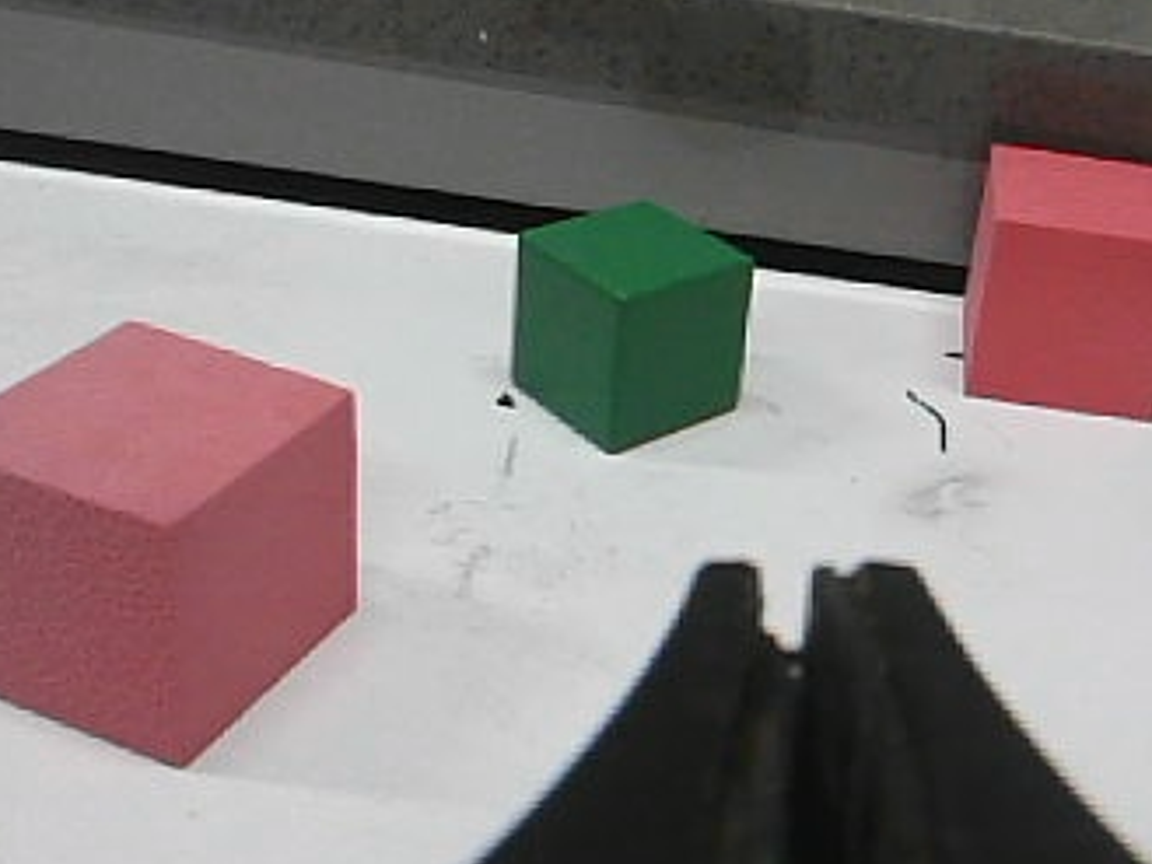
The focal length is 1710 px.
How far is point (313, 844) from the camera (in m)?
0.331
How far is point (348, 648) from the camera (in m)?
0.383
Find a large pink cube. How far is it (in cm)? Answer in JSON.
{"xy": [141, 512], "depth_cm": 32.1}
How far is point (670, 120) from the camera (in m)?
0.568
